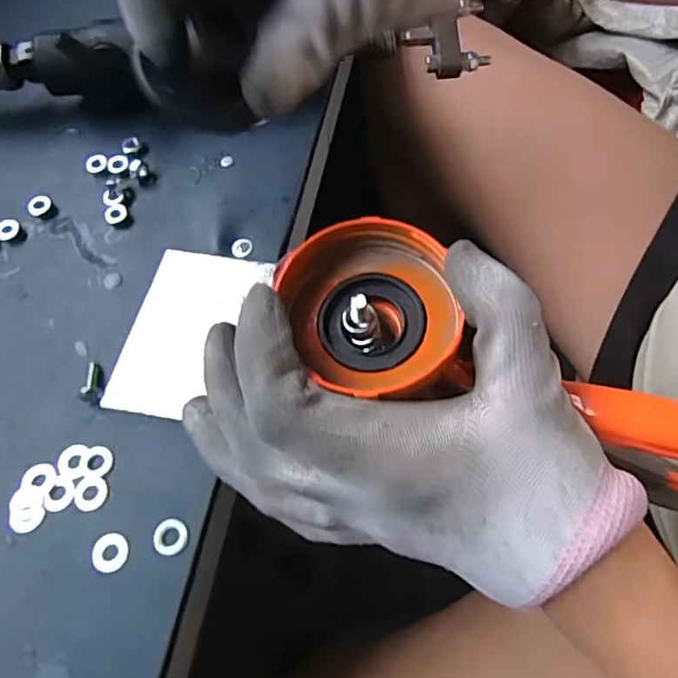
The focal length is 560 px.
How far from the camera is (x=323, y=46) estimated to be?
0.557 ft

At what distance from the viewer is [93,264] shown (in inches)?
10.63

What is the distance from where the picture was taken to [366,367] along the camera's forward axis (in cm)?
19.3

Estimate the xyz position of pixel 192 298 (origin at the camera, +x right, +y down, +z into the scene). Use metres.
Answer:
(-0.063, -0.018, 0.252)

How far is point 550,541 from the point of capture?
164 millimetres

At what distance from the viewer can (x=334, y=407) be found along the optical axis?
0.168 meters

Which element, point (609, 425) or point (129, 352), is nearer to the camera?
point (609, 425)

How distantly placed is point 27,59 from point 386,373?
0.802ft

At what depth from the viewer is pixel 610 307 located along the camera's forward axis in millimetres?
379

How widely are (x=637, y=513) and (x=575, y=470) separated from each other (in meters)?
0.023

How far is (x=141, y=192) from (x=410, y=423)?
0.192 m

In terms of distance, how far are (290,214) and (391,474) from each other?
0.151 m

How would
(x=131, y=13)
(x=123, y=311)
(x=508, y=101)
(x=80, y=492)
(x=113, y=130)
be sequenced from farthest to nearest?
(x=508, y=101)
(x=113, y=130)
(x=123, y=311)
(x=80, y=492)
(x=131, y=13)

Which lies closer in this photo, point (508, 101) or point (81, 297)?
point (81, 297)

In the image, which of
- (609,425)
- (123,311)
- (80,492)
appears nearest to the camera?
(609,425)

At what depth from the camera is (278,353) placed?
16.9cm

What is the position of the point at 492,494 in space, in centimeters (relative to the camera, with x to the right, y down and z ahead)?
(4.6, 4.5, 16.7)

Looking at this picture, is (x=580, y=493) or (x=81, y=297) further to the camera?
(x=81, y=297)

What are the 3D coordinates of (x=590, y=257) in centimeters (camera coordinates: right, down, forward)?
(17.6, -5.7, 37.5)

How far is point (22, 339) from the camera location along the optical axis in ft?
0.845

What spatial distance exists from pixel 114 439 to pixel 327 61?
6.54 inches

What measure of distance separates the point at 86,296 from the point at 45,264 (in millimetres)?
29

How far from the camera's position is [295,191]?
0.278 metres
